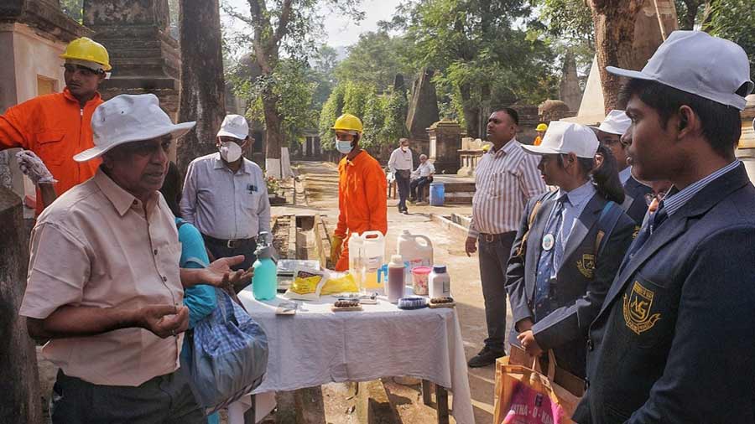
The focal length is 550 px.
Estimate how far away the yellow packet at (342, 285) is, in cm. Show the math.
Endpoints: (320, 290), (358, 287)
Real span ≈ 24.8 cm
Apparent span = √((358 − 320)² + (290 − 287)²) = 38 px
Depth = focal length × real span ÷ apparent span = 550 × 24.8 ÷ 38 = 358.9 cm
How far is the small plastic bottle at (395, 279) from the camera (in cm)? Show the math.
Endpoints: (395, 254), (395, 303)
Real span ≈ 30.8 cm
Apparent span = 303 − 254 = 49 px
Depth = focal length × real span ÷ apparent span = 550 × 30.8 ÷ 49 = 345.7 cm
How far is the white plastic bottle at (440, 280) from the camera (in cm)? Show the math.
Endpoints: (438, 264), (439, 299)
Real span ≈ 21.5 cm
Apparent span = √((439 − 438)² + (299 − 264)²) = 35 px
Depth = focal length × real span ÷ apparent span = 550 × 21.5 ÷ 35 = 337.9 cm
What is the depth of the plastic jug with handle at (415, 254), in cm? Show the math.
Endpoints: (408, 230), (408, 274)
Real span ≈ 31.3 cm
Apparent span = 274 − 230 = 44 px
Depth = focal length × real span ÷ apparent span = 550 × 31.3 ÷ 44 = 391.2 cm
